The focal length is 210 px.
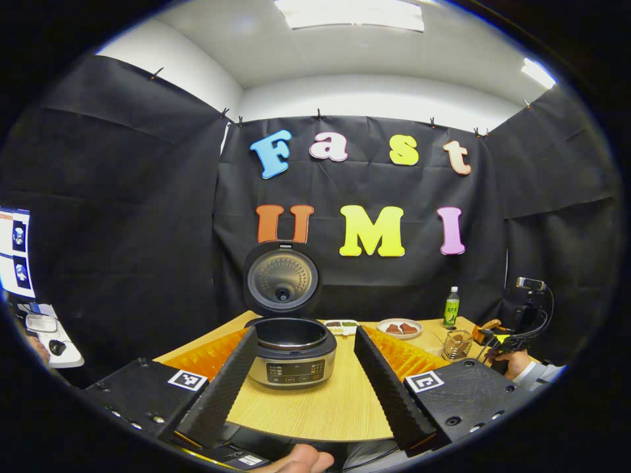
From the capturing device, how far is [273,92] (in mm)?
1572

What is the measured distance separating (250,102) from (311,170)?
1.34 m

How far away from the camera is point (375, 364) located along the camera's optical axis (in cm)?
9.8

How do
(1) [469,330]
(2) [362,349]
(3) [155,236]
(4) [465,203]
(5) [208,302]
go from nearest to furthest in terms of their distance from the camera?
(2) [362,349]
(1) [469,330]
(3) [155,236]
(4) [465,203]
(5) [208,302]

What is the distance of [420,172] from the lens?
39.91 inches

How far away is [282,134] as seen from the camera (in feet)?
3.77

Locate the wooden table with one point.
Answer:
(323, 407)

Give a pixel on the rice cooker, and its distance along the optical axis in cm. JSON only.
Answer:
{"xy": [291, 358], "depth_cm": 35.4}

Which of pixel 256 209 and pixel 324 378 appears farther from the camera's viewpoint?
pixel 256 209

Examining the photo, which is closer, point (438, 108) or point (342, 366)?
point (342, 366)

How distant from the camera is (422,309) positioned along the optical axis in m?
0.94

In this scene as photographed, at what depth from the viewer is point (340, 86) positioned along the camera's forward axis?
1.44 m

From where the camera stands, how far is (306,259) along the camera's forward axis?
0.60 metres

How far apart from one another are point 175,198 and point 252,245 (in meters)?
0.51

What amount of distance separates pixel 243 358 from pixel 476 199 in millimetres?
1270

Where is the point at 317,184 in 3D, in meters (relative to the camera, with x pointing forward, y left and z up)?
(1.102, -0.012, 0.316)

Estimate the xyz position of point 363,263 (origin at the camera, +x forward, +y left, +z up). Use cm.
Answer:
(102.1, -24.2, -15.5)

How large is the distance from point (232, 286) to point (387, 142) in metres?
1.30

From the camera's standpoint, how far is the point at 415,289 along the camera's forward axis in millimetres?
960
